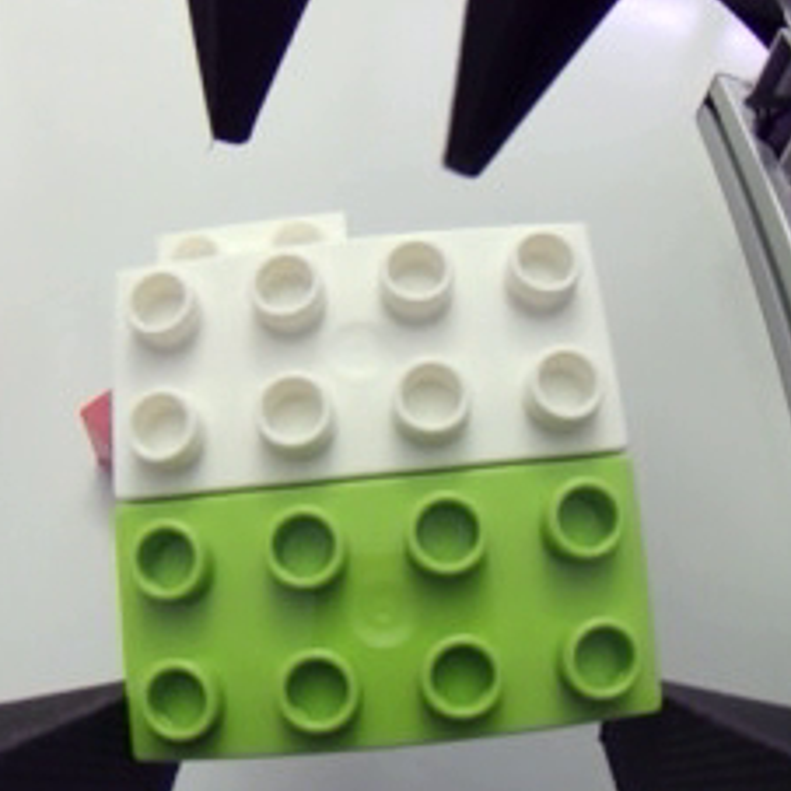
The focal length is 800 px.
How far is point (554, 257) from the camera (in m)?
0.107
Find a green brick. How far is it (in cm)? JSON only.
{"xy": [327, 589], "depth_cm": 9.8}
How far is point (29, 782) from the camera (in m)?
0.072
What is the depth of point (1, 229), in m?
0.330
